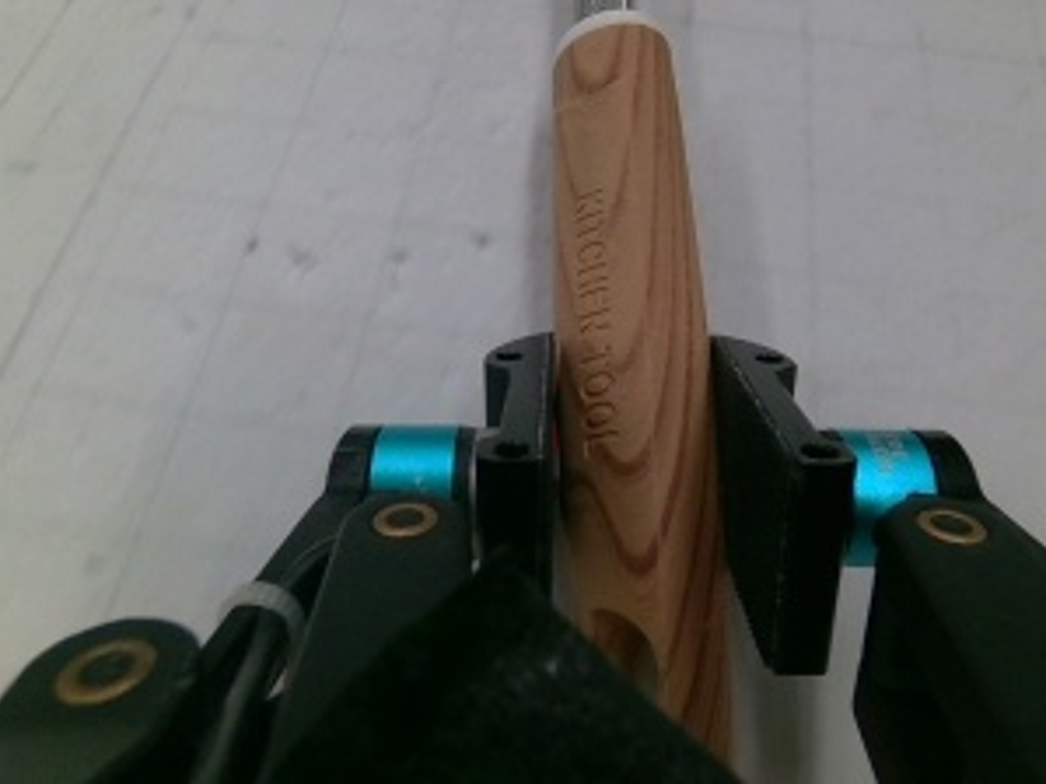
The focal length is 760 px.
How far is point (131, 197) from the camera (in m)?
0.134
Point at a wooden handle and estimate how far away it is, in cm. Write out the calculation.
Location: (624, 295)
Edge pixels: (561, 392), (707, 384)
Apparent size = √((707 - 561)² + (392 - 384)²) = 146 px
Real size ≈ 1.7 cm
Distance = focal length · real size / apparent size = 760 · 1.7 / 146 = 8.8 cm
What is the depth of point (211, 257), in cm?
12.8
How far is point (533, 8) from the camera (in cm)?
15.8
